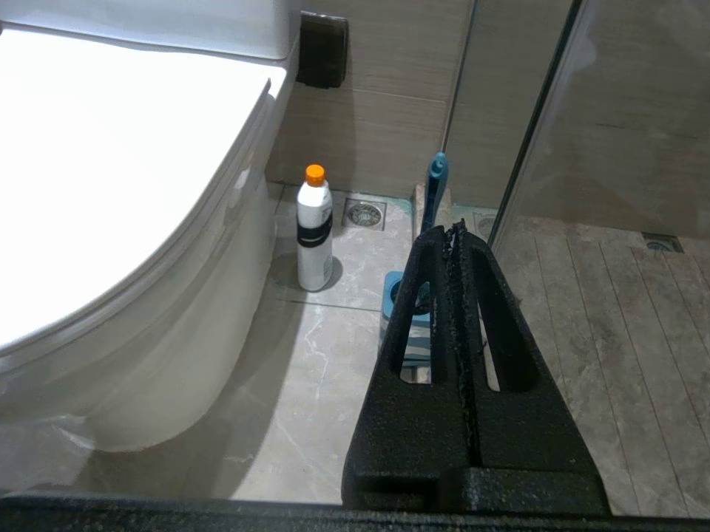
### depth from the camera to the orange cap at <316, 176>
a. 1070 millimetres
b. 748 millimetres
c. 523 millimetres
b

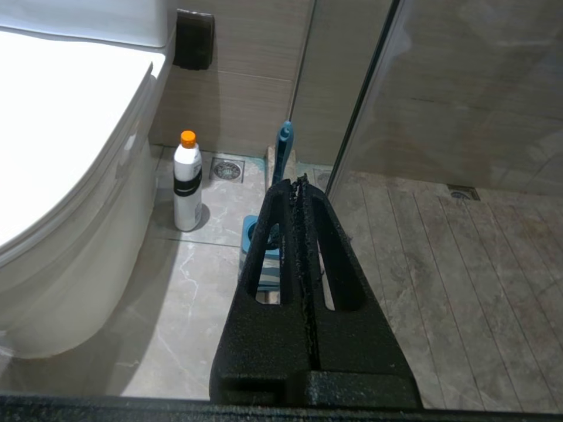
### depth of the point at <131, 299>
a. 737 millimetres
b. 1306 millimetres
a

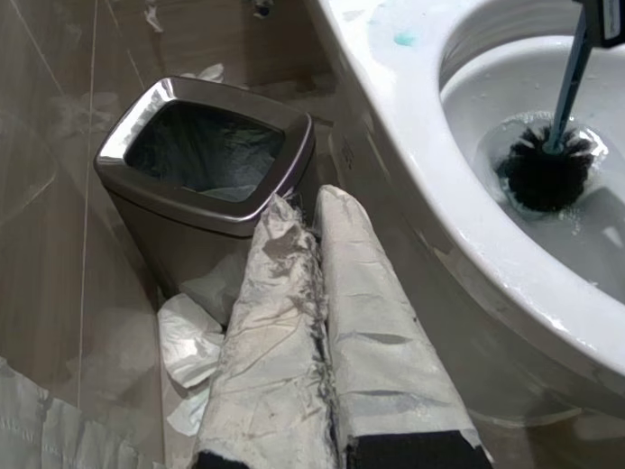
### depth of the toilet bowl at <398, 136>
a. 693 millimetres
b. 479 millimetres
b

